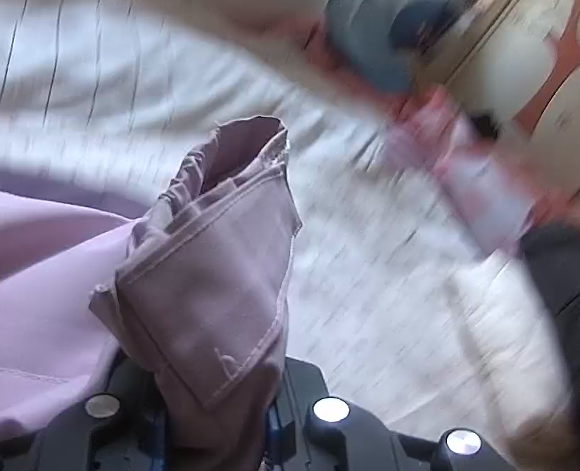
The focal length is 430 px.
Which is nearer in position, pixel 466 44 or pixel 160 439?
pixel 160 439

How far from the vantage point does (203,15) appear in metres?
0.80

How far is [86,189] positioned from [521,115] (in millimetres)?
1529

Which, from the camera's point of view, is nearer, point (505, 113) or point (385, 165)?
point (385, 165)

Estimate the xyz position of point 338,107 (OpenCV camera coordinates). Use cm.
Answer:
(10.3, -25.4, 84.7)

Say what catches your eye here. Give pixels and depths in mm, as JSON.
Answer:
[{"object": "sleeve", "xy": [217, 270], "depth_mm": 80}]

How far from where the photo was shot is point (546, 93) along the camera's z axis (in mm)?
1322

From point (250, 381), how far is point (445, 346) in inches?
20.74

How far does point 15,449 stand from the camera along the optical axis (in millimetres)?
62

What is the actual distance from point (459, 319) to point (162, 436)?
59.4cm

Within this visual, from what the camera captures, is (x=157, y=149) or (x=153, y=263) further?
(x=157, y=149)

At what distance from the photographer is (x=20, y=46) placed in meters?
0.41

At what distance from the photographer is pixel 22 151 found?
0.34 metres

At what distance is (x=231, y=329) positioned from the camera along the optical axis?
7.9 centimetres

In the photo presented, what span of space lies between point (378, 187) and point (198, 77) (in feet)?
1.14

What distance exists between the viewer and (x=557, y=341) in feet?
1.72

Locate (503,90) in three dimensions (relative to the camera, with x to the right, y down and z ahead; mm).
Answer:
(820, -522, 1429)

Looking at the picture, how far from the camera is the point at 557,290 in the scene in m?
0.56
